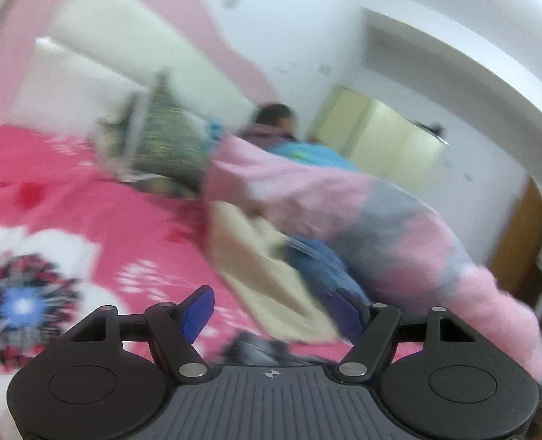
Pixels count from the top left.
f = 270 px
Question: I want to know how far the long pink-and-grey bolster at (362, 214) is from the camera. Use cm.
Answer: 56.1

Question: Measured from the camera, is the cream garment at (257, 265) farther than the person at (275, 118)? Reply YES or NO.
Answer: NO

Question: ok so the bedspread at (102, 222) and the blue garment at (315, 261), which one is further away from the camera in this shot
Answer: blue garment

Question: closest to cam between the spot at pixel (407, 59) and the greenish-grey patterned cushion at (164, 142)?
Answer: greenish-grey patterned cushion at (164, 142)

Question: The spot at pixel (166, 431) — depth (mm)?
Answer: 38

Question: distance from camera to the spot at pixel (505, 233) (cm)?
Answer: 178.3

